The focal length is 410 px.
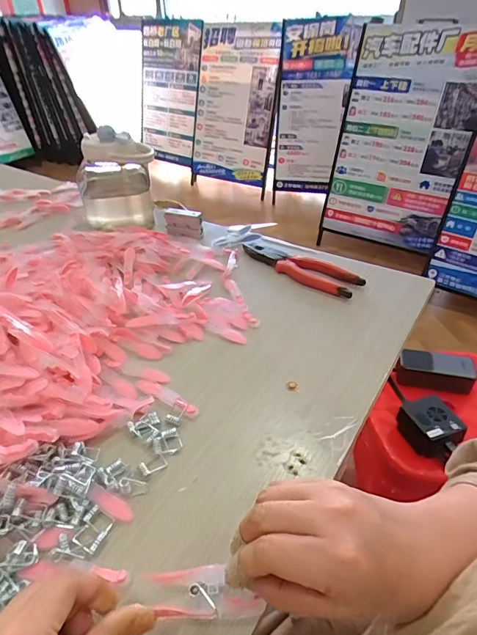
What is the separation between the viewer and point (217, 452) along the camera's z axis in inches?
13.77

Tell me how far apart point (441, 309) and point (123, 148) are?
1.351 m

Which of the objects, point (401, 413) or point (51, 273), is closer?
point (51, 273)

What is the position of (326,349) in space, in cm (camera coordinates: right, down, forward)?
(9.3, 3.4, 43.8)

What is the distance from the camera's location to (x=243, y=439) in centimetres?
35.9

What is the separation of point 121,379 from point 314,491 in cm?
24.1

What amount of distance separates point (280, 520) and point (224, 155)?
2.485 m

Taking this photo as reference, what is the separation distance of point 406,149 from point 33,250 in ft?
5.158

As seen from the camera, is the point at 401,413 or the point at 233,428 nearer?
the point at 233,428

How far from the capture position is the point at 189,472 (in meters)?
0.336

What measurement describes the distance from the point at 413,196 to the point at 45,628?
183.9cm

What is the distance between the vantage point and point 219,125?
8.239 ft

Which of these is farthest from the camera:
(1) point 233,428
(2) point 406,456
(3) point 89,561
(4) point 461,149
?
(4) point 461,149

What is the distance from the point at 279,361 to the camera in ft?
1.388

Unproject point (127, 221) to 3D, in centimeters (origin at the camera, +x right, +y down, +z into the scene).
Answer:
(-17.9, -15.5, 66.4)

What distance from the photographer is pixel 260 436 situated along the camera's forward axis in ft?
1.180

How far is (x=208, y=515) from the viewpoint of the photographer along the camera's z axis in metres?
0.309

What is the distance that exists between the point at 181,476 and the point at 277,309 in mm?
225

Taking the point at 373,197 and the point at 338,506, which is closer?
the point at 338,506

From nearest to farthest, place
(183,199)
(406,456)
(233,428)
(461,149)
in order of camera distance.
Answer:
(233,428)
(406,456)
(461,149)
(183,199)

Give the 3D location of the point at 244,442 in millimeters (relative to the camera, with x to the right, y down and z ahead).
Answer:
(5, 108, 357)

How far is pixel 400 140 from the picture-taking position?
66.09 inches

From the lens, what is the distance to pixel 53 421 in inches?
13.71
